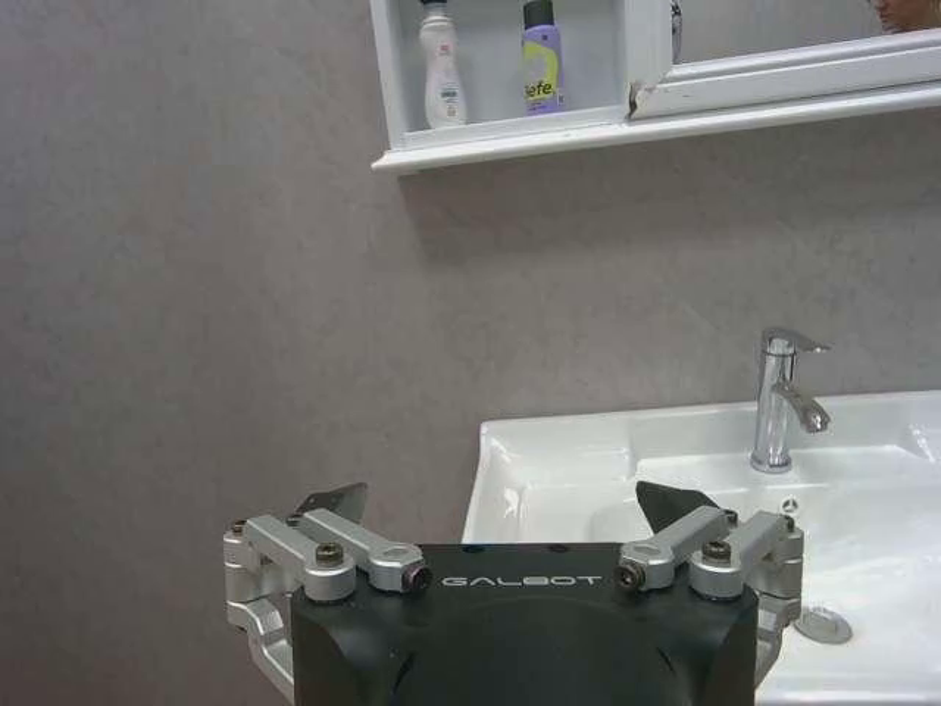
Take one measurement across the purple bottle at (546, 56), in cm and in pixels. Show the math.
Physical span ≈ 4.2 cm
Opposite edges: (524, 57), (561, 56)
Span in the image = sqrt((561 - 524)^2 + (57 - 56)^2) = 37 px
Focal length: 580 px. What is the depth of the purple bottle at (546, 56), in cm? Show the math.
Distance from the camera = focal length * physical span / span in the image = 580 * 4.2 / 37 = 65.8 cm
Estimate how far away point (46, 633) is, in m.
1.075
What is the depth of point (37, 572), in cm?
103.8
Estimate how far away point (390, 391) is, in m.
0.874
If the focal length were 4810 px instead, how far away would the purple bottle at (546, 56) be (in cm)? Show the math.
Distance from the camera = focal length * physical span / span in the image = 4810 * 4.2 / 37 = 546.0 cm
